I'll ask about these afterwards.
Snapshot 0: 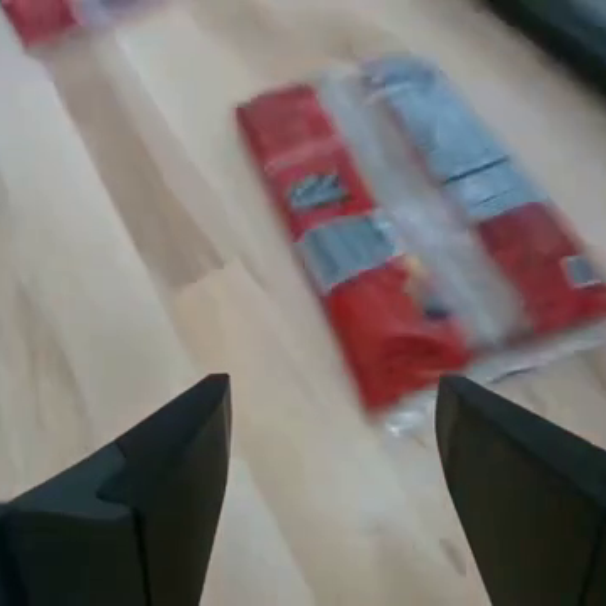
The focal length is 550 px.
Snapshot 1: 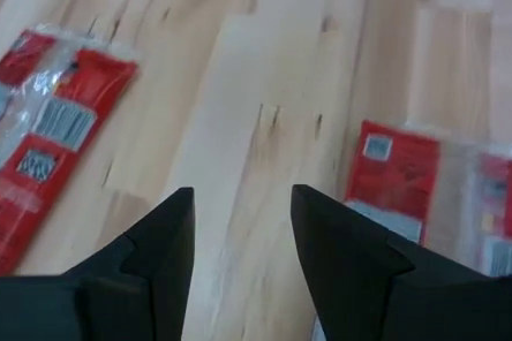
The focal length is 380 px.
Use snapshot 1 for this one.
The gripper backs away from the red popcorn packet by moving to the right.
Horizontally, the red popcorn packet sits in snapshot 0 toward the right.
